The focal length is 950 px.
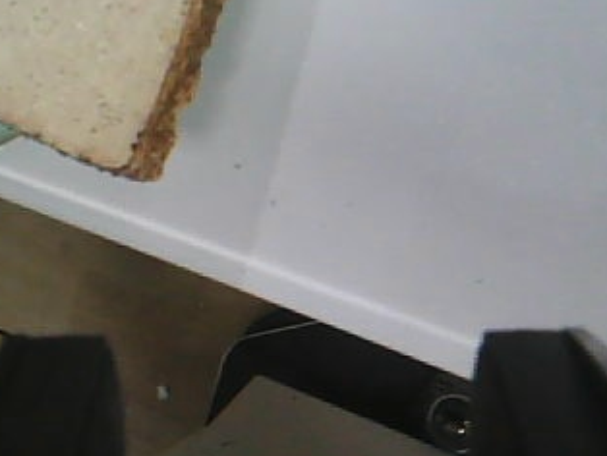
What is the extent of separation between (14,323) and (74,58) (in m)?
1.074

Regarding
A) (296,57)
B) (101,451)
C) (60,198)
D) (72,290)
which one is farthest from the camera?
(72,290)

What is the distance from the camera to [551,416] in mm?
107

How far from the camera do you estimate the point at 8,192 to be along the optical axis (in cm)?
31.5

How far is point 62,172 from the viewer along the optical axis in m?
0.306

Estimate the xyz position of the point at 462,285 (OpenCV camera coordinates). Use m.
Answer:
(0.042, 0.015, 0.252)

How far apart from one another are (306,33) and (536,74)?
0.219 feet

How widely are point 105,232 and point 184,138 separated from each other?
4.1cm

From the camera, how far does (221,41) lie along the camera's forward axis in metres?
0.283

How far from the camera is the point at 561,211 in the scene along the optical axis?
242 millimetres

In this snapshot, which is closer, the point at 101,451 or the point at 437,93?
the point at 101,451

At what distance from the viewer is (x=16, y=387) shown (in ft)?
0.360

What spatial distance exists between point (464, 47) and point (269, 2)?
6.1cm

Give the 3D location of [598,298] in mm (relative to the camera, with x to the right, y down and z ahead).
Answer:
(72, 17, 239)

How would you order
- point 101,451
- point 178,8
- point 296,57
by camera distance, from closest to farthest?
point 101,451 < point 178,8 < point 296,57

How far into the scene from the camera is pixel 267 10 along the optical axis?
277 millimetres

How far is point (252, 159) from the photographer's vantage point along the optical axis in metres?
0.278

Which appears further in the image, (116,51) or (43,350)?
(116,51)

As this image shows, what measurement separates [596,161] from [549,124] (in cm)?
1.5

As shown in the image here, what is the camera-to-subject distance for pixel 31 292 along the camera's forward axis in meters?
1.251

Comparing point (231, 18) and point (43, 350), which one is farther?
point (231, 18)

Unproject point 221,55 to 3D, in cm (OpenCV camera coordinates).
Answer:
(-2.5, -5.2, 28.3)

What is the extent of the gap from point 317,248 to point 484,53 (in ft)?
0.231
